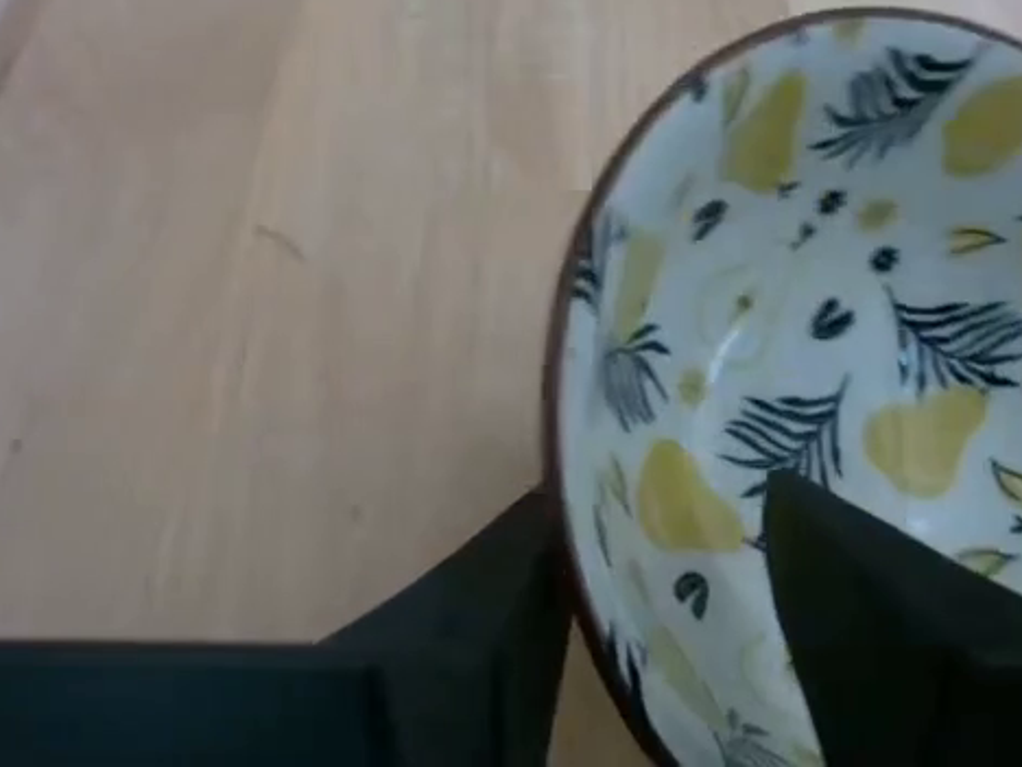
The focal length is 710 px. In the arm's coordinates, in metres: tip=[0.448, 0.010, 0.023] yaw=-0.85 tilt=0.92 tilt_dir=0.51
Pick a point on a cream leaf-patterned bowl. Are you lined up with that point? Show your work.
Cream leaf-patterned bowl: pixel (920, 352)
Spot straight below the gripper: (656, 502)
Error right in the image ≈ 0.055 m
Error up in the image ≈ 0.035 m
Image right, in the arm's axes = (cos(yaw), sin(yaw)) = (cos(-0.85), sin(-0.85)) = (0.660, -0.751)
Image up, in the arm's axes = (-sin(yaw), cos(yaw)) = (0.751, 0.660)
Move = error right · image right + error up · image up = 0.055 · (0.660, -0.751) + 0.035 · (0.751, 0.660) = (0.063, -0.018) m
Goal = tip + move = (0.448, 0.010) + (0.063, -0.018) = (0.511, -0.008) m
Distance to move = √(0.063² + (-0.018)²) = 0.066 m
Lined up (within 0.02 m)? 0.066 ≥ 0.02, so no
